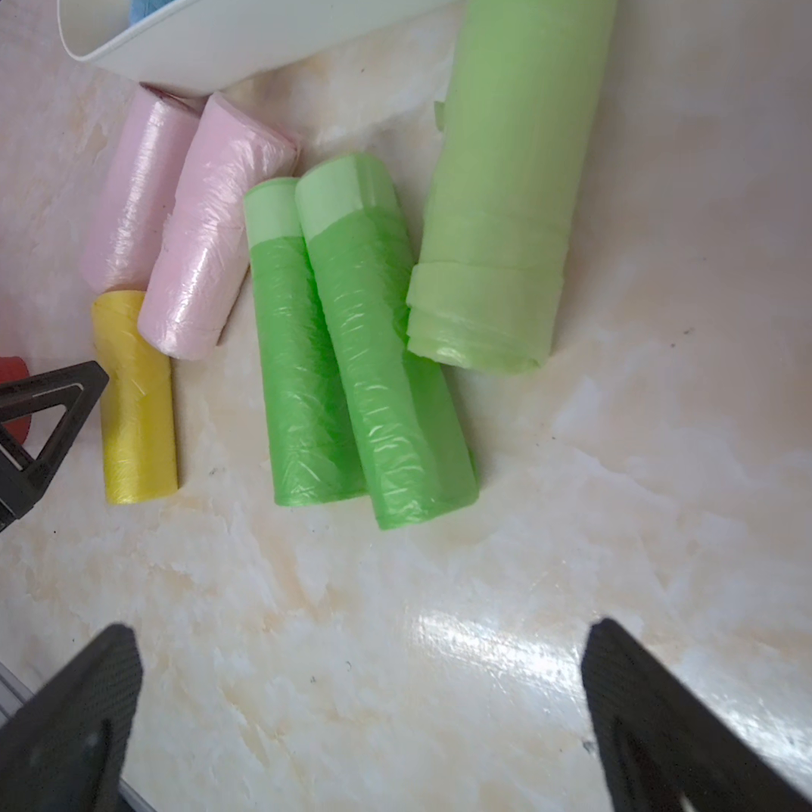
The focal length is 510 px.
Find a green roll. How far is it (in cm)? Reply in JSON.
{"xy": [532, 47], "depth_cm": 16.5}
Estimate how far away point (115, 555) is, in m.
0.411
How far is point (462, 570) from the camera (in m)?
0.224
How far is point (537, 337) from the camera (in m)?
0.177
